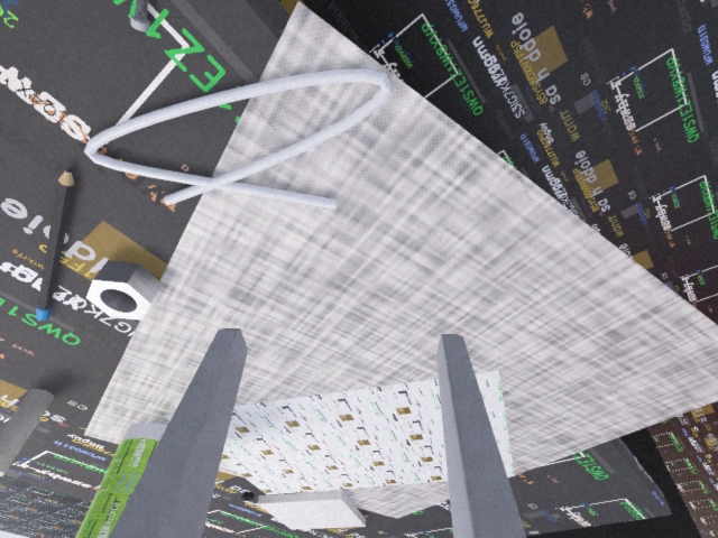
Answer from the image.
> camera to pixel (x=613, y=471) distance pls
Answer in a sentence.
From the viewpoint of this photo, pixel (x=613, y=471) is 41.6 centimetres away.
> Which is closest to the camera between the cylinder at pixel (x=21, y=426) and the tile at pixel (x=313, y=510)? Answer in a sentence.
Depth-wise, of the cylinder at pixel (x=21, y=426) and the tile at pixel (x=313, y=510), the nearer is the cylinder.
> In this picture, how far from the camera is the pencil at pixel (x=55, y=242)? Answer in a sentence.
The estimated depth of the pencil at pixel (x=55, y=242) from the camera is 22.0 centimetres.
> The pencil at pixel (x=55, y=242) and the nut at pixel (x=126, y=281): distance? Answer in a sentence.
The vector from the pencil at pixel (x=55, y=242) to the nut at pixel (x=126, y=281) has a length of 4.2 centimetres.
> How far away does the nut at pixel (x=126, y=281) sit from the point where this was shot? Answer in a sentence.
In camera coordinates, the nut at pixel (x=126, y=281) has a depth of 22.6 centimetres.
